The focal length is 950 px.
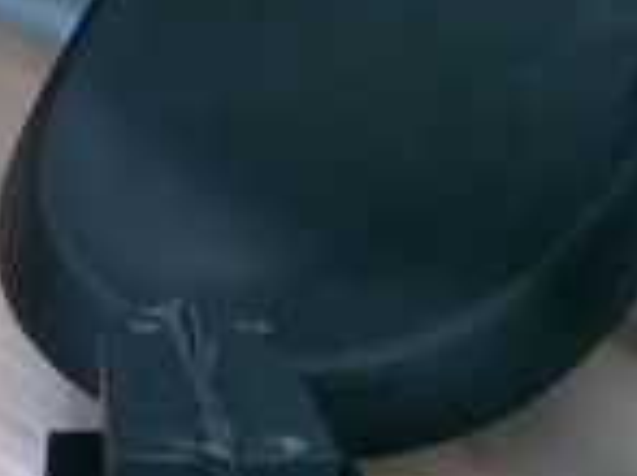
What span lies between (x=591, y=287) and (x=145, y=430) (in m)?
0.052

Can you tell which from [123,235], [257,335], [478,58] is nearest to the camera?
[257,335]

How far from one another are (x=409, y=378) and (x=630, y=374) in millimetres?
69

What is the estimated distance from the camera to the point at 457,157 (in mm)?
123

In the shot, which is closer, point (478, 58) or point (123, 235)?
point (123, 235)

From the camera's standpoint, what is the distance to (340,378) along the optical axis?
0.097m

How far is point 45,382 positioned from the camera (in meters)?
0.150

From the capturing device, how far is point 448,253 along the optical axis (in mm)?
108

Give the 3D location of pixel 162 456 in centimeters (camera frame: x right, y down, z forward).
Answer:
(-1.3, 1.8, 7.4)

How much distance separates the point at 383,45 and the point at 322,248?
0.042 meters

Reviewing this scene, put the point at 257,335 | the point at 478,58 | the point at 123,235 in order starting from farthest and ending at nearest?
the point at 478,58 > the point at 123,235 > the point at 257,335

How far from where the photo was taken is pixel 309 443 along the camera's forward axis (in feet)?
0.255

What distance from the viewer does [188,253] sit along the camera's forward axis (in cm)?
11.3

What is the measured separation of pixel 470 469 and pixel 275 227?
0.179 feet

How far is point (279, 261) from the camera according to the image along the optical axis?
110mm

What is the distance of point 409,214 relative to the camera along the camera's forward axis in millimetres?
113

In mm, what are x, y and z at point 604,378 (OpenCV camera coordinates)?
(42, 22, 155)

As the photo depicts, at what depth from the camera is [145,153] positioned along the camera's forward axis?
12.8 centimetres

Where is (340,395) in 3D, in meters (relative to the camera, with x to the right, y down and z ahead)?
(0.002, 0.016, 0.098)

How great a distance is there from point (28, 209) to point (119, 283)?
0.022 metres

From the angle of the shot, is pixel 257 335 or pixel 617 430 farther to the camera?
pixel 617 430

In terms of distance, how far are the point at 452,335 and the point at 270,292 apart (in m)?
0.020
